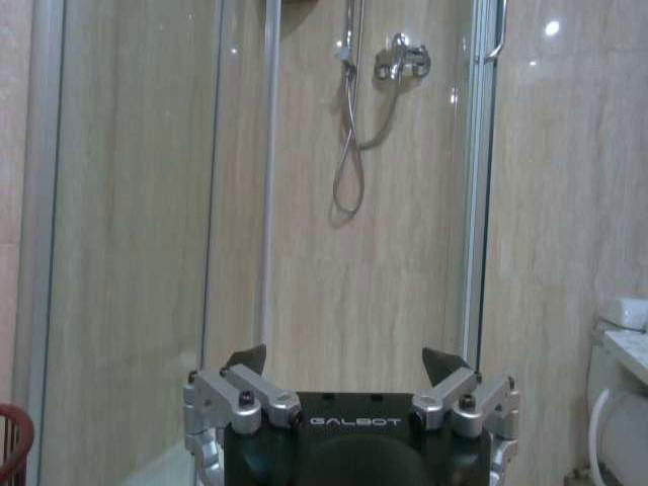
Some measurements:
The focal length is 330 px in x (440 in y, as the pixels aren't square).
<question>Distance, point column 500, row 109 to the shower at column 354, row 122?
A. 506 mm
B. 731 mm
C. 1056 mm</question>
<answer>A. 506 mm</answer>
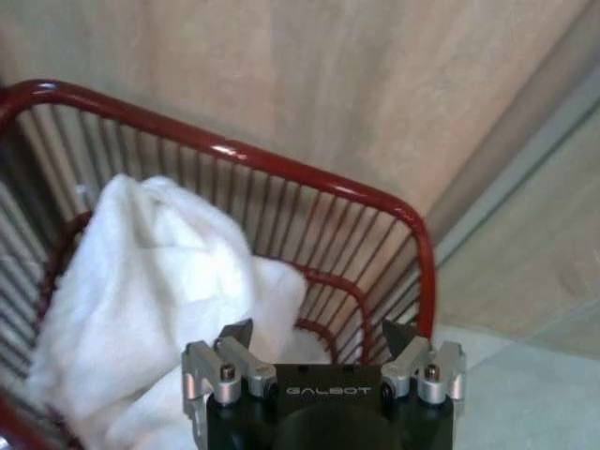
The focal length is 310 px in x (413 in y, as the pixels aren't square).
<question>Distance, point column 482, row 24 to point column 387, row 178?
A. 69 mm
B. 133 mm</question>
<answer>B. 133 mm</answer>
